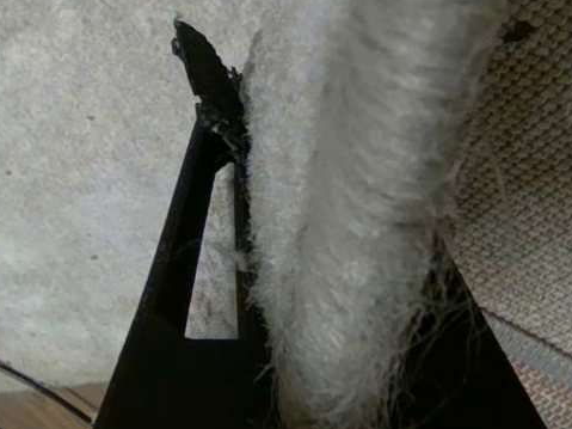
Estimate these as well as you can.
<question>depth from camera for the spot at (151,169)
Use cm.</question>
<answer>48.5 centimetres</answer>
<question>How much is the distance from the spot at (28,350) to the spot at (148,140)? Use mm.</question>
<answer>340 millimetres</answer>
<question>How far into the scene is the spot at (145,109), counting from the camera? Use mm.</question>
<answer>450 millimetres</answer>
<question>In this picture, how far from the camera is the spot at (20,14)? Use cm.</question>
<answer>43.1 centimetres</answer>
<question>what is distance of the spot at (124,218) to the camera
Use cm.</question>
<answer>53.0 centimetres</answer>
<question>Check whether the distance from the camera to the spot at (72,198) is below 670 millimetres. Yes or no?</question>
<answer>yes</answer>
